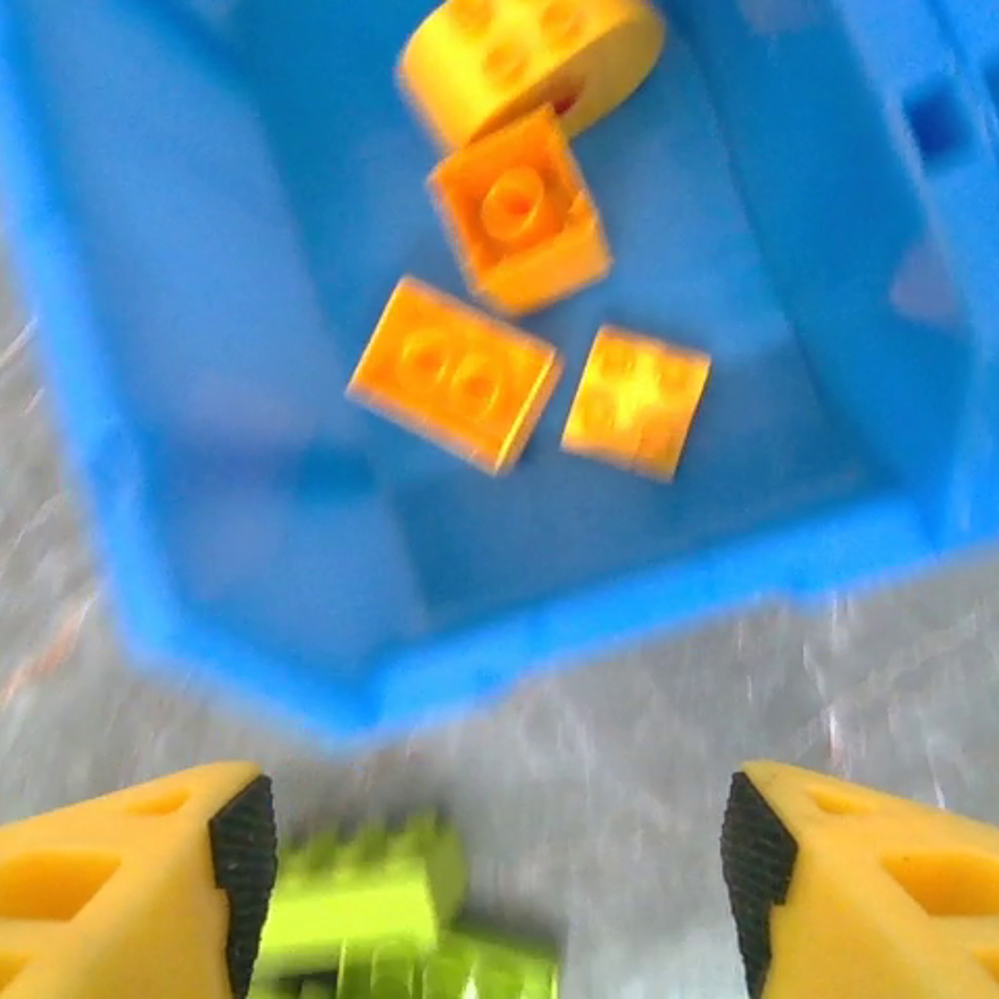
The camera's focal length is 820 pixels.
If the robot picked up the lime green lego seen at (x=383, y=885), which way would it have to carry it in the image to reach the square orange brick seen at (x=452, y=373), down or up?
up

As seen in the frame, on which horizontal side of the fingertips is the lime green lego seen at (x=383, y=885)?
left

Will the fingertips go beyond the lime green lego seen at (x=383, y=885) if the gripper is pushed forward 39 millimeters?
nope

